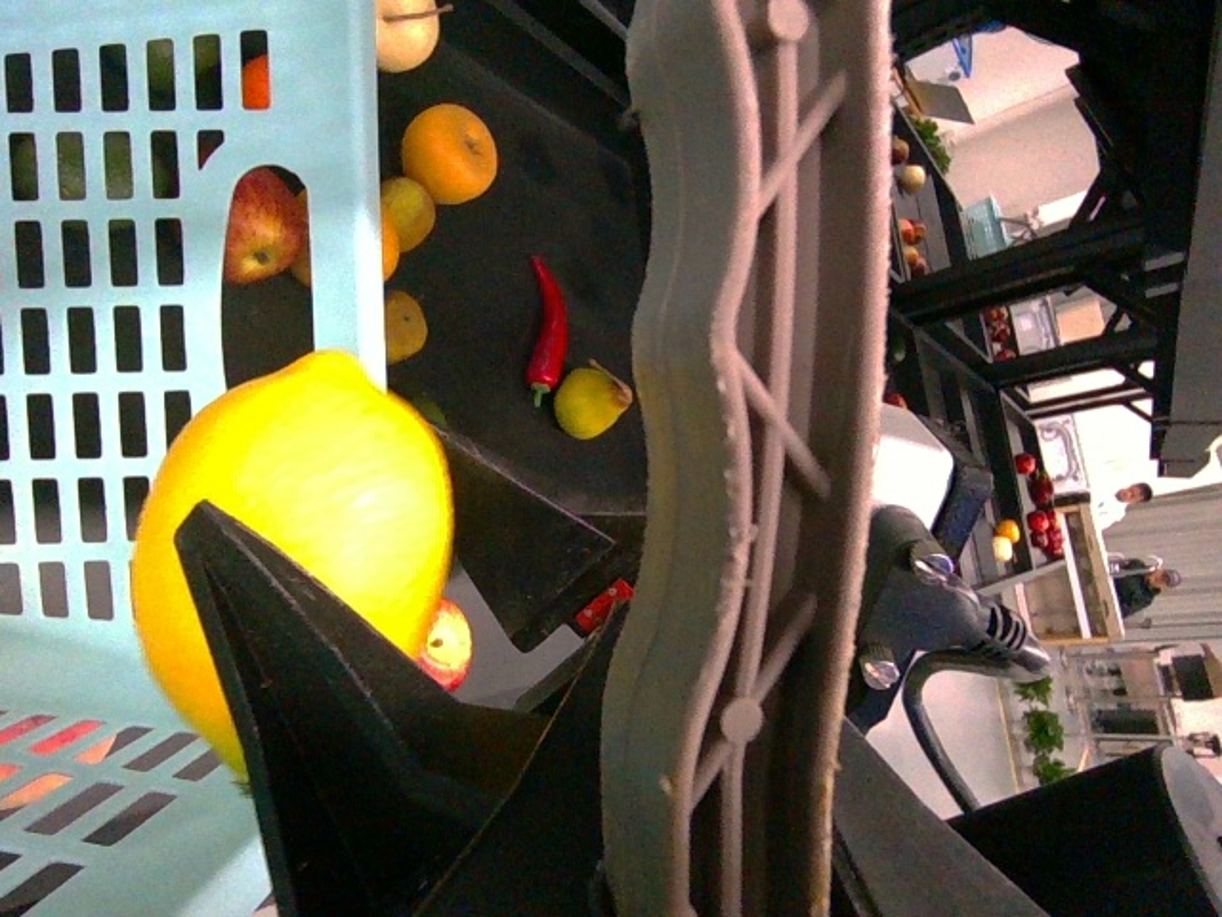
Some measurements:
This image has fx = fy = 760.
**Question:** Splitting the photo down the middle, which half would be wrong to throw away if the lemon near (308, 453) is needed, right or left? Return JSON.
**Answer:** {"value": "left"}

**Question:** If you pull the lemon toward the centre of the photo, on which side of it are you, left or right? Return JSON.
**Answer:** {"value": "right"}

